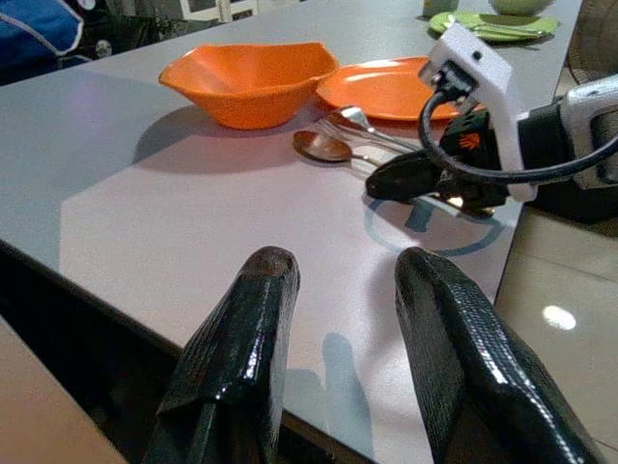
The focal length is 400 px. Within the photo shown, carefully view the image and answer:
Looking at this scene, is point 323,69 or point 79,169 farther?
point 323,69

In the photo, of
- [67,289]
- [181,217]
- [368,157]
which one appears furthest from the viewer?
[368,157]

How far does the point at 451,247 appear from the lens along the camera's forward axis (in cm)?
25.8

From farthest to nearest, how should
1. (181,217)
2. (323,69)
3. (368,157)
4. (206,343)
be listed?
1. (323,69)
2. (368,157)
3. (181,217)
4. (206,343)

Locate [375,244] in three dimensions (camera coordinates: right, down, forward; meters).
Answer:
(0.041, 0.009, 0.264)

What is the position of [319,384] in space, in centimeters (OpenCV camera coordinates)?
(0.3, 7.3, 18.6)

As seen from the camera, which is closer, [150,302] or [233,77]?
[150,302]

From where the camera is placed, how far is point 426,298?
7.8 cm

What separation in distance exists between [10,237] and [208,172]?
15.4cm

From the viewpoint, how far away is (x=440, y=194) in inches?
12.05

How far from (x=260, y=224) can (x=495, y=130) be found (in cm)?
16.5

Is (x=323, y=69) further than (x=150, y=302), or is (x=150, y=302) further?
(x=323, y=69)

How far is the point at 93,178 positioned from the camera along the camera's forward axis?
34.8 cm

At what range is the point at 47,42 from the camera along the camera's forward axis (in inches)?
27.56

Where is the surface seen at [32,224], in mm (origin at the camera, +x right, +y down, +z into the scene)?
(-212, -4, 293)

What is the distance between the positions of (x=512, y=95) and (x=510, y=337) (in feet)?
0.658

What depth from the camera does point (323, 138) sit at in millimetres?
380

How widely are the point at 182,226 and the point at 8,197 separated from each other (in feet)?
0.538

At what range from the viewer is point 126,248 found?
0.268 meters

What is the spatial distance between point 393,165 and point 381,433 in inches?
7.27

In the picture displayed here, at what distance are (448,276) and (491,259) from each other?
0.628 ft

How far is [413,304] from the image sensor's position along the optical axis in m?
0.088

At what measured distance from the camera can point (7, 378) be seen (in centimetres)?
17.1
